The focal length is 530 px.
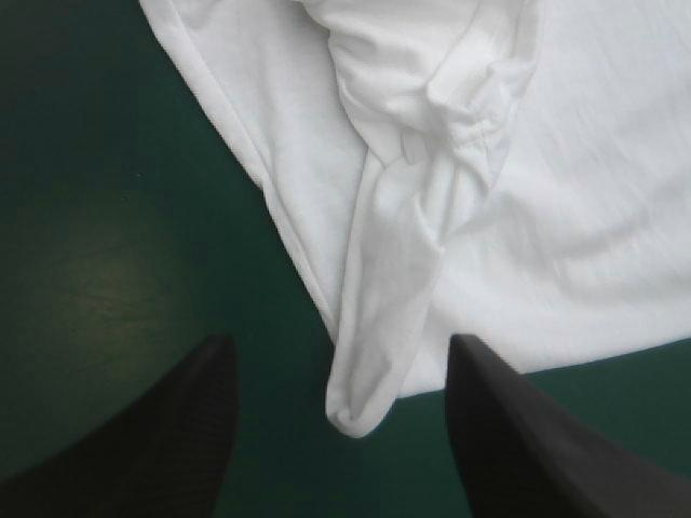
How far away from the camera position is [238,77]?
0.24m

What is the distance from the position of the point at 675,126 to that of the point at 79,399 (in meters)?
0.30

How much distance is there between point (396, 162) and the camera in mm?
233

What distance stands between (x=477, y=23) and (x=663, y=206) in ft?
0.39

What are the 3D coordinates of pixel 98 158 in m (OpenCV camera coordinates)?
(-0.110, -0.034, 0.245)

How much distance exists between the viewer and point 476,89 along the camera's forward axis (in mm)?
208

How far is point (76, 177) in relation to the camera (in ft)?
0.81

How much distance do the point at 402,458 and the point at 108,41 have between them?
0.783 ft

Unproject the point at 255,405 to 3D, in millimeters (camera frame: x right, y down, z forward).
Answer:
(-42, 84, 261)

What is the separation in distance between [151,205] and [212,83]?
0.06 metres

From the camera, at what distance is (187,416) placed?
8.6cm

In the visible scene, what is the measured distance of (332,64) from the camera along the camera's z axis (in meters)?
0.24

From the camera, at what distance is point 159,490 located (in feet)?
0.24

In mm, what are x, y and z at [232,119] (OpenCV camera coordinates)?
(-48, -51, 239)

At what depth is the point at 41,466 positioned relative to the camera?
0.07 metres

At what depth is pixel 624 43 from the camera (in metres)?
0.24

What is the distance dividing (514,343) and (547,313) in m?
0.02

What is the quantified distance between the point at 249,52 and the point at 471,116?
0.335ft
